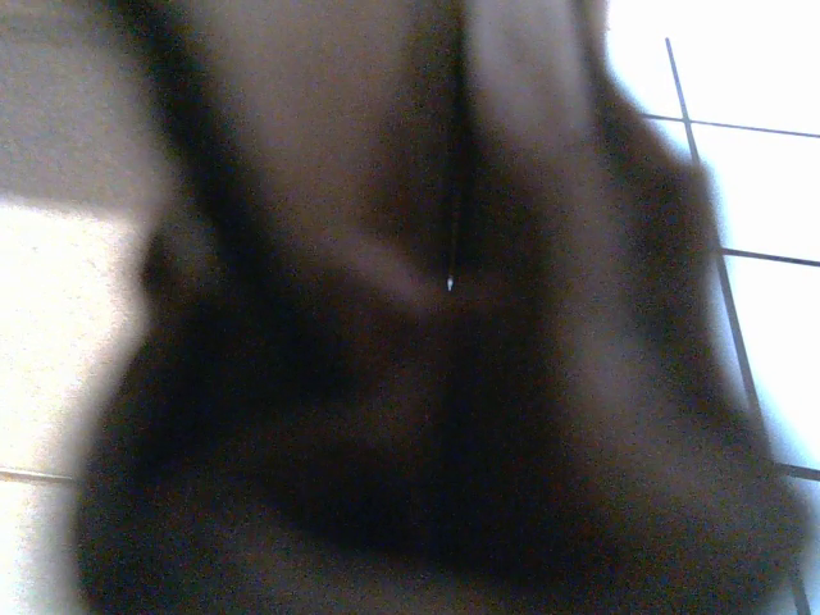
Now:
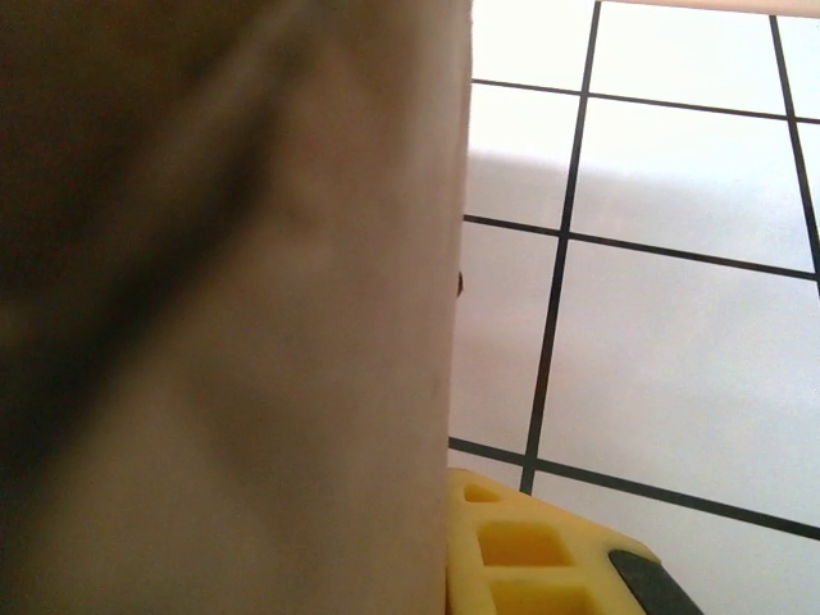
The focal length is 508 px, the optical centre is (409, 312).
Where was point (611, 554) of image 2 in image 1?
on the gripper
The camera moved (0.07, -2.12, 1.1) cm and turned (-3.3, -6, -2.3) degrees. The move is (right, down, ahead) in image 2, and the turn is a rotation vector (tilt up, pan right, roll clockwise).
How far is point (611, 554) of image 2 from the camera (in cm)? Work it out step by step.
Match in image 1: it moves with the camera, so can't triangulate
Depth by eye ≈ 6.2 cm
